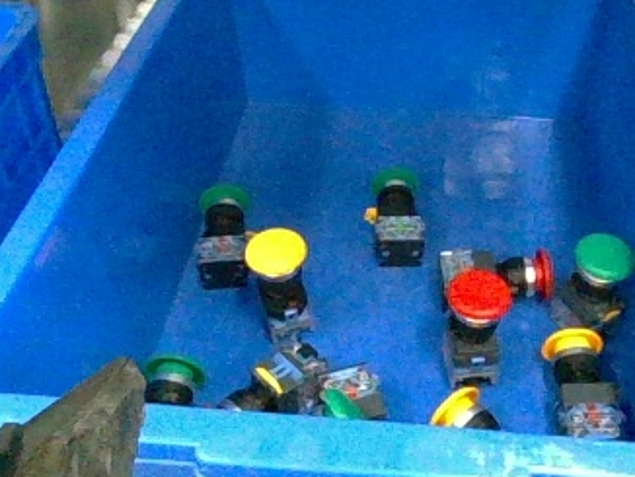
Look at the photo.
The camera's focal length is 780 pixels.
the yellow button located at [275, 252] lateral offset from jaws (centimeters; count left as positive): 8.1
the yellow button located at [275, 252] along-axis offset from the gripper tips (centimeters): 35.9
TCP approach distance the red button located at [478, 293] (centimeters): 32.3
left/right shift for the red button located at [478, 293] (centimeters; positive means left): -4.9
